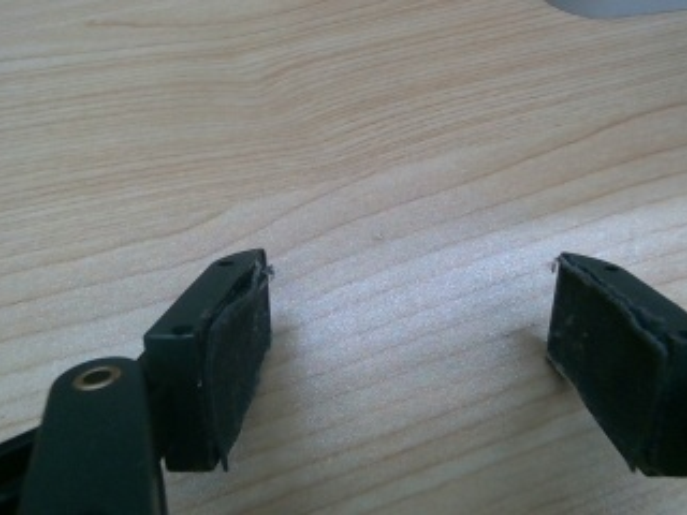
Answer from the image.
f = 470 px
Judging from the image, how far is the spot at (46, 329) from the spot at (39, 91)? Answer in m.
0.085
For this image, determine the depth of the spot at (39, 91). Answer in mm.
152
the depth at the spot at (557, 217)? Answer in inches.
4.8
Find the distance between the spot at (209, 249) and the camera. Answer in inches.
4.7
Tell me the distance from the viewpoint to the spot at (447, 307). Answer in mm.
111
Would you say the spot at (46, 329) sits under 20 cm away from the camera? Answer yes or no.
Yes
